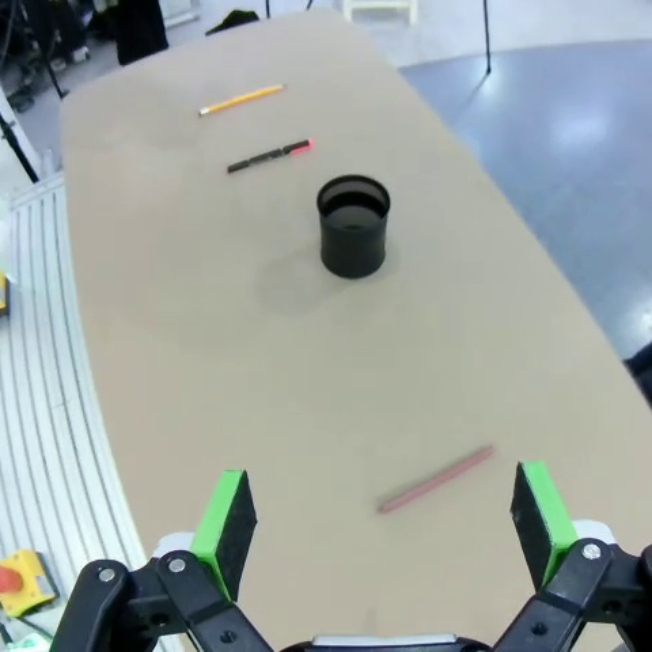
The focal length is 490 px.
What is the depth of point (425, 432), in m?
0.529
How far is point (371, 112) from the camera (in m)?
0.739
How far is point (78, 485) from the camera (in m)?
0.601
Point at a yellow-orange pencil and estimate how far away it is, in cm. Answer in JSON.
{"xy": [270, 88], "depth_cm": 75.3}
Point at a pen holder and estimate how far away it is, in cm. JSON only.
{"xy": [352, 203], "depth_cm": 56.4}
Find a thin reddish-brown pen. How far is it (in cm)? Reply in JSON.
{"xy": [481, 454], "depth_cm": 51.6}
